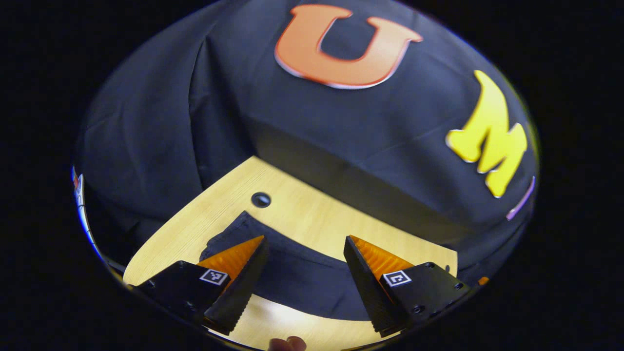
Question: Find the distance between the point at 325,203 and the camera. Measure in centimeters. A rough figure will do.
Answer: 44 centimetres

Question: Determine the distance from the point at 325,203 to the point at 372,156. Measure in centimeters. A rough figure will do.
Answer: 20 centimetres

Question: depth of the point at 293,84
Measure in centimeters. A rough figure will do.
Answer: 34 centimetres

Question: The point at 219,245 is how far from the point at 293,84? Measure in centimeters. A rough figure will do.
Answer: 47 centimetres

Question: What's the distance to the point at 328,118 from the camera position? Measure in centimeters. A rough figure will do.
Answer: 36 centimetres

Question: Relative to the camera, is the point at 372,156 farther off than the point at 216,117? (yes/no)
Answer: no

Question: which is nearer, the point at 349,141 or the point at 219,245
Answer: the point at 219,245

